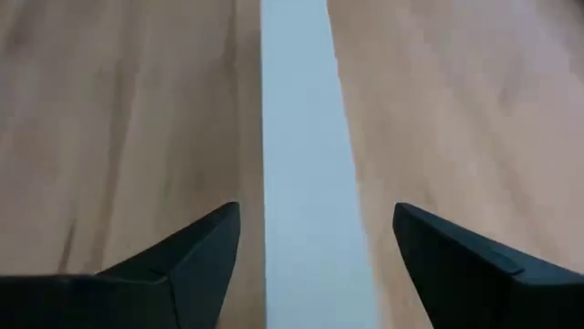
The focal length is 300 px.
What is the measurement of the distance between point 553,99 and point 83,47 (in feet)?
1.418

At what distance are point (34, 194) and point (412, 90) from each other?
309 millimetres

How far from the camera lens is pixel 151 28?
11.45 inches

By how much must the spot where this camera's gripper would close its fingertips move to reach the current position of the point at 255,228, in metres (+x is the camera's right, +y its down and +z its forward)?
(-0.035, 0.025, 0.092)

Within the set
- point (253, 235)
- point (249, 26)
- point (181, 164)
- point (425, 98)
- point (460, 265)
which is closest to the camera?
point (460, 265)

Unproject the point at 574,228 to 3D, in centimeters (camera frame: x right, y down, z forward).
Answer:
(19.7, 4.4, 20.4)

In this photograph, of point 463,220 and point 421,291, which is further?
point 463,220

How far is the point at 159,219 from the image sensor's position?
0.203 meters

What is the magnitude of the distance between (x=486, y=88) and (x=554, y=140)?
67 millimetres

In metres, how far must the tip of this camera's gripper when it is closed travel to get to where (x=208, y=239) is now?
0.047

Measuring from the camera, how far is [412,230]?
3.61 inches

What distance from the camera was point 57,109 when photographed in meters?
0.245

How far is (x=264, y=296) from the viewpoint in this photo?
0.182 m

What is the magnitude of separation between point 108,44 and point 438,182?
319 millimetres

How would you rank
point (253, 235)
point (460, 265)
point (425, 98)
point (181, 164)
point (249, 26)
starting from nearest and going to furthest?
point (460, 265)
point (253, 235)
point (181, 164)
point (425, 98)
point (249, 26)

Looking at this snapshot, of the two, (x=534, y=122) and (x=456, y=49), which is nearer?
(x=534, y=122)

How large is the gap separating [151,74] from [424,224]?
0.262 metres

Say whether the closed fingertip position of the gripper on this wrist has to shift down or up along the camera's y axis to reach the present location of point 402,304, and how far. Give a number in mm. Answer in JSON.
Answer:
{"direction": "down", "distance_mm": 68}

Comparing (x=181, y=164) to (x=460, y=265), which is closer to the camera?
(x=460, y=265)

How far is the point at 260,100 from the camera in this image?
0.251 meters

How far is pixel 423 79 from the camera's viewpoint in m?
0.265

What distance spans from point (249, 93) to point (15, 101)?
0.653 ft

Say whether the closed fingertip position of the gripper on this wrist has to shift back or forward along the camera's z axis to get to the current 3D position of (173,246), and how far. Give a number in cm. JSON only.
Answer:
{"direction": "back", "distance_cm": 4.1}

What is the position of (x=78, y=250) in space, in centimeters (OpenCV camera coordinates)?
(-14.1, 5.7, 19.3)

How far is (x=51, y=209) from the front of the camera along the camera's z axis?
20.6 cm

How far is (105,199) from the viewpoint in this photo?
0.210 metres

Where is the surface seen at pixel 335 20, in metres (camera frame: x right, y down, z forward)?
(0.045, -0.147, 0.300)
